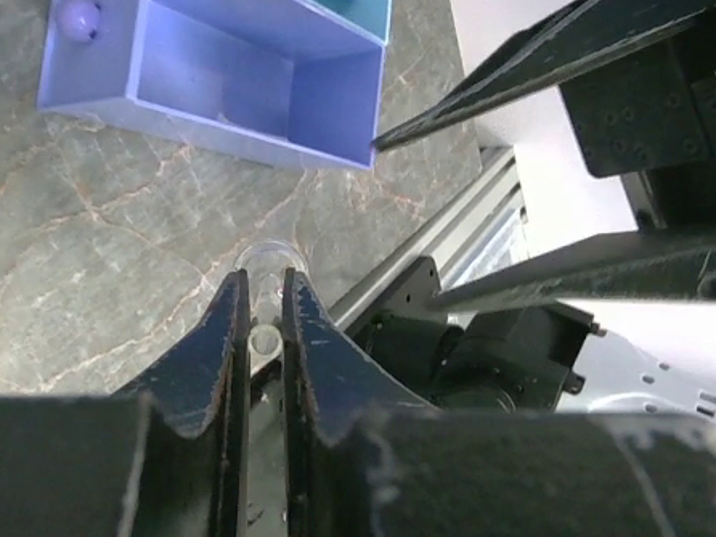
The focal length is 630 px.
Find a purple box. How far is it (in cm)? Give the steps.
Location: (175, 42)
Endpoints: (52, 0), (381, 80)
Apparent span = √((381 − 52)² + (80 − 0)²) = 339 px
Actual span ≈ 18.0 cm
Distance = focal length × actual span ÷ apparent span = 630 × 18.0 ÷ 339 = 33.5 cm
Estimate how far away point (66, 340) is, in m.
0.299
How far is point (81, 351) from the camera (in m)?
0.304
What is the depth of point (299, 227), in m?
0.421
